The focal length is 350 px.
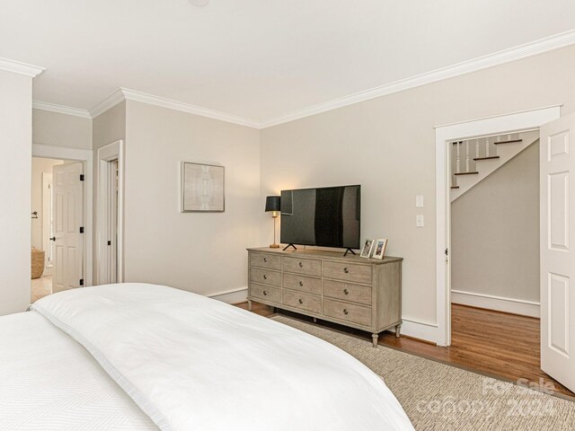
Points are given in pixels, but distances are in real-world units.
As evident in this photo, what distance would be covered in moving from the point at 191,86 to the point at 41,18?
146 centimetres

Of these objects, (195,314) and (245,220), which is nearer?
(195,314)

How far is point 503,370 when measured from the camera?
2.78m

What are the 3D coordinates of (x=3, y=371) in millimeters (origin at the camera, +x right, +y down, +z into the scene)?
(-1006, 552, 1230)

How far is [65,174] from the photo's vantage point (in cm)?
491

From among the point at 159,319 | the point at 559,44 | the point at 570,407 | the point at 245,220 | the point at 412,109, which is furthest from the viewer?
the point at 245,220

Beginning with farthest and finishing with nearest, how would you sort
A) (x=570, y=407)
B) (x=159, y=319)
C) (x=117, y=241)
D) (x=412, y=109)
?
(x=117, y=241) > (x=412, y=109) > (x=570, y=407) > (x=159, y=319)

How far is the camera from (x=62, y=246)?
4.96 meters

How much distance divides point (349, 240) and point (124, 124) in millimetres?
2787

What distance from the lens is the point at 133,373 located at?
108 cm

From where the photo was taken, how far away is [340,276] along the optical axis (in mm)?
3520

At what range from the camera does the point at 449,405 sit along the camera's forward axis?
2217mm

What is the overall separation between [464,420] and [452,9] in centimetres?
260

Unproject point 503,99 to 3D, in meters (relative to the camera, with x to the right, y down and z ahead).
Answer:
(1.85, -1.00, 2.98)

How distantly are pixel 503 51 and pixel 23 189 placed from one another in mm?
4412

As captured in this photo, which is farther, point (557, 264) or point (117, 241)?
point (117, 241)

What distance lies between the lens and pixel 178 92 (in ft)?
12.7

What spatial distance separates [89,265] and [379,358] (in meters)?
3.85

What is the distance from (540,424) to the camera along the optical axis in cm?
203

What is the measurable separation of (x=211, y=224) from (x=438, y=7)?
11.2 ft

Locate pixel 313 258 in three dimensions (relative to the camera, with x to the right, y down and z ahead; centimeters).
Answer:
(28, 46, 376)

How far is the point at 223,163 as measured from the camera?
474 centimetres

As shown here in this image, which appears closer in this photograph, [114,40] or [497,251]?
[114,40]
